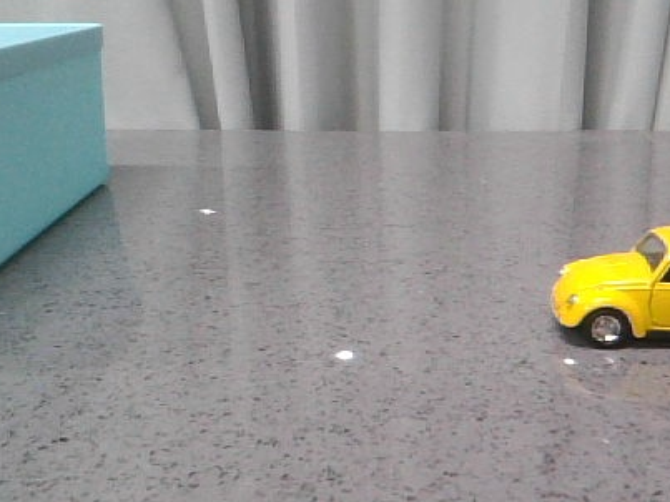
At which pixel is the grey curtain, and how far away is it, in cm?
(198, 39), 79.1 cm
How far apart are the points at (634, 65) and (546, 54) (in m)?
0.081
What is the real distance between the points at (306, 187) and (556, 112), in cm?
24.4
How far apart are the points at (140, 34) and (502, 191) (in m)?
0.356
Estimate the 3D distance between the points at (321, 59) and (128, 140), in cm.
19.4
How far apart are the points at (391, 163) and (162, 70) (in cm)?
22.0
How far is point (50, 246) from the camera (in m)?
0.449
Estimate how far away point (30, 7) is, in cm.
73.4
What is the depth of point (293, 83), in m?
0.753
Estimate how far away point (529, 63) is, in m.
0.737
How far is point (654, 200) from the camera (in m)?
0.780
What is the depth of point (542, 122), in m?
0.749
